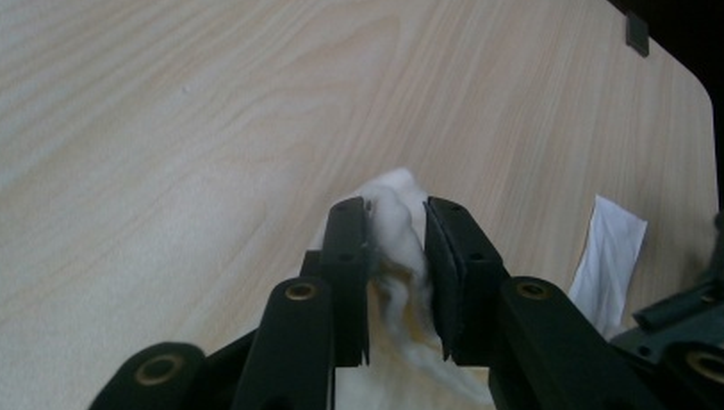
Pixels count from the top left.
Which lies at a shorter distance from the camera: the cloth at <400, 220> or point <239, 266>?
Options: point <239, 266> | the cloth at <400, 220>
the cloth at <400, 220>
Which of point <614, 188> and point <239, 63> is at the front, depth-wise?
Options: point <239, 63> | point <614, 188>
point <239, 63>
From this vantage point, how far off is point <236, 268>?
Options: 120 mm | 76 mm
120 mm
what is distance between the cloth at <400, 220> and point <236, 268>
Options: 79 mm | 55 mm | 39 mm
55 mm
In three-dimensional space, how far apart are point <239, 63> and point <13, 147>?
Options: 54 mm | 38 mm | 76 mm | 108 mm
76 mm
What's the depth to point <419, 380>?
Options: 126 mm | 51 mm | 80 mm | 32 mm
126 mm
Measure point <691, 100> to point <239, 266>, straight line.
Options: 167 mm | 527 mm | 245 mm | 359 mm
359 mm
